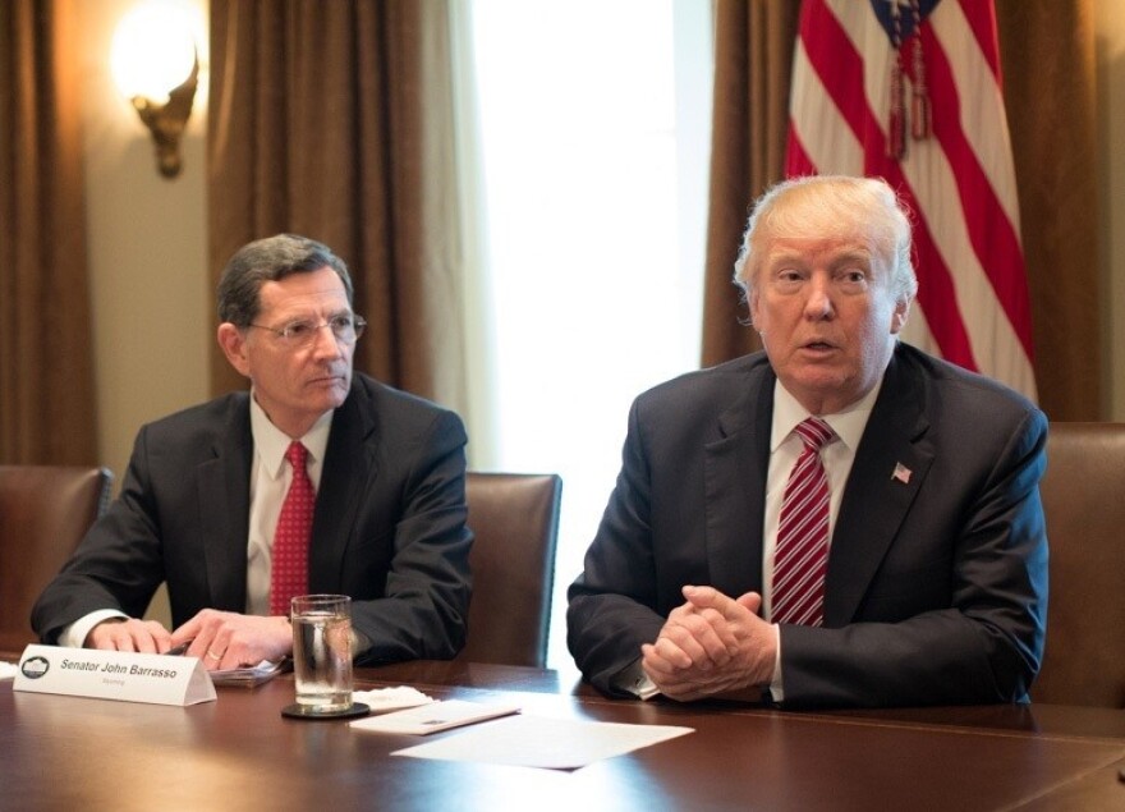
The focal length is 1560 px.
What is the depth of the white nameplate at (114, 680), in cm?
231.8
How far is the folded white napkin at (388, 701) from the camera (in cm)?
219.1
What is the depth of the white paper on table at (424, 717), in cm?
204.7
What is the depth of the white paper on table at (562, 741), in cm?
188.0
